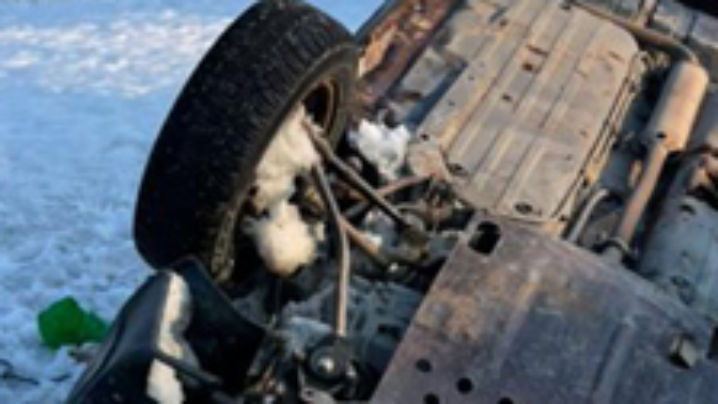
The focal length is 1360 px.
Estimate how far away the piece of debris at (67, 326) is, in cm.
462.9
